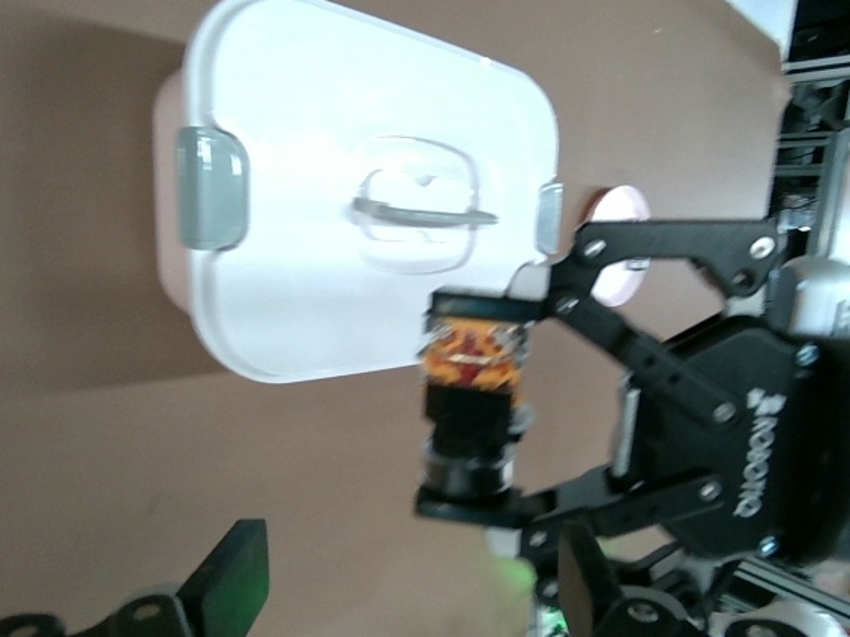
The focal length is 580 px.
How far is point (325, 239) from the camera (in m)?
0.38
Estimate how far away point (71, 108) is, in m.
0.40
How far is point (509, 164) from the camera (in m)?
0.48
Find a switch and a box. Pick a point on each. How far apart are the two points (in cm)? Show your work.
Switch: pixel (475, 356), depth ≈ 16.9 cm
Box: pixel (296, 153), depth ≈ 35.2 cm
Offset in the image plane ≈ 15.4 cm
Depth offset = 35.2 − 16.9 = 18.3 cm
Total distance = √(offset in the image plane² + depth offset²) = √(15.4² + 18.3²) = 23.9 cm
